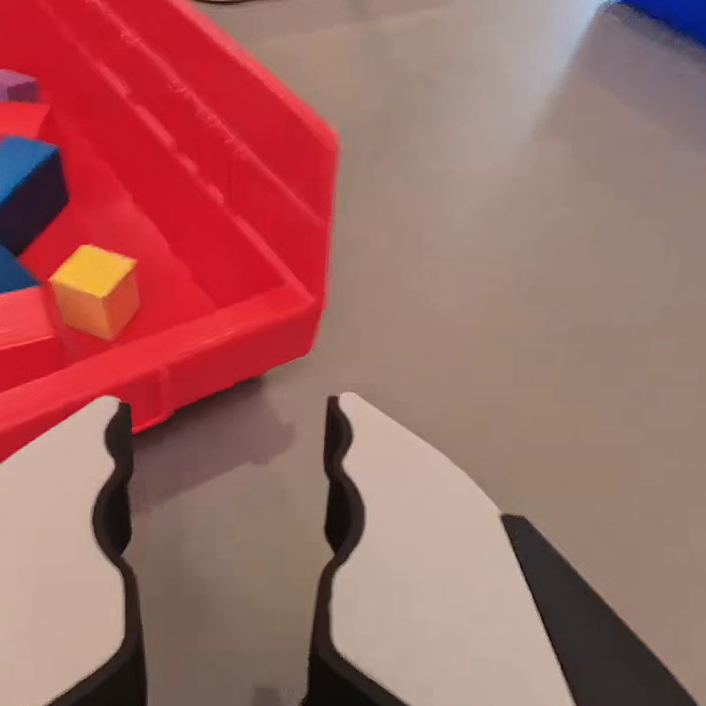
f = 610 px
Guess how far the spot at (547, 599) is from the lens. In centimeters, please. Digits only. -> 8
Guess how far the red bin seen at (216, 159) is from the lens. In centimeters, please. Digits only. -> 25
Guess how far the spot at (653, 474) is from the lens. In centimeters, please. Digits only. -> 26
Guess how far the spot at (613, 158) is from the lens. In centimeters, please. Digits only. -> 43
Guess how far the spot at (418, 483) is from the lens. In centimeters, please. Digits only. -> 10
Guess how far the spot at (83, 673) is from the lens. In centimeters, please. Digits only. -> 6
